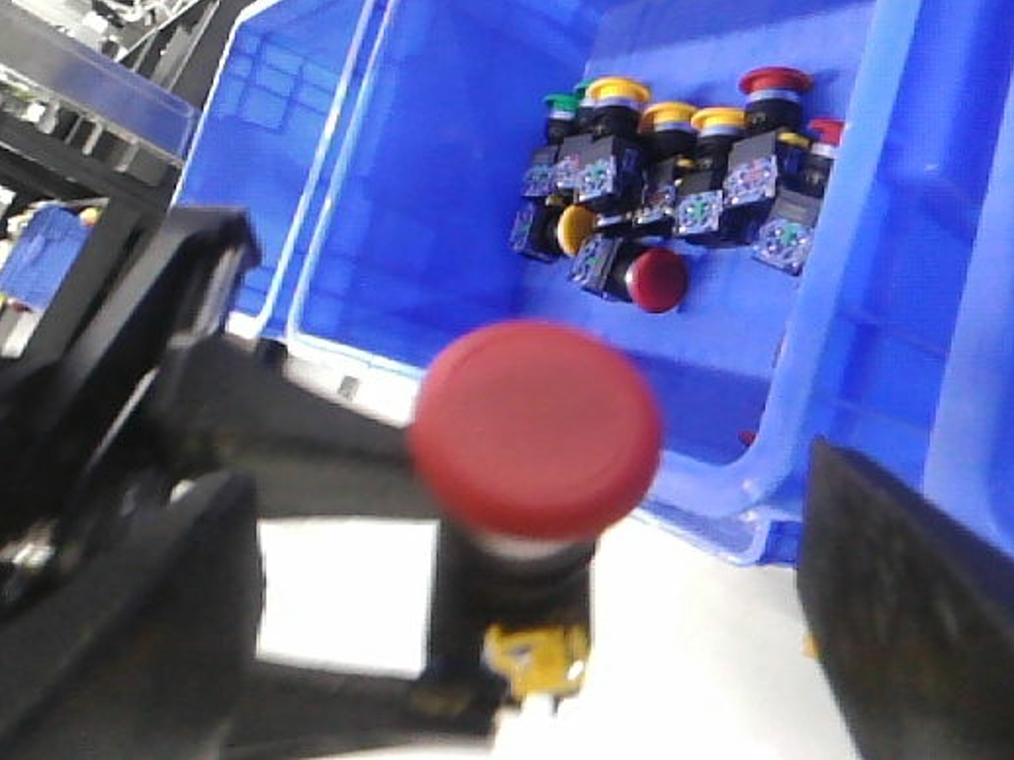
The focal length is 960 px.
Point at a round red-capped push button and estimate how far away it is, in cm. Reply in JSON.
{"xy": [537, 422], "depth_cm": 14.2}
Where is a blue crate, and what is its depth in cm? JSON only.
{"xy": [302, 46], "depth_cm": 104.3}
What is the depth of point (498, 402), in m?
0.143
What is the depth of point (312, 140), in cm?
109.6
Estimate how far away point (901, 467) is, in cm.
29.8
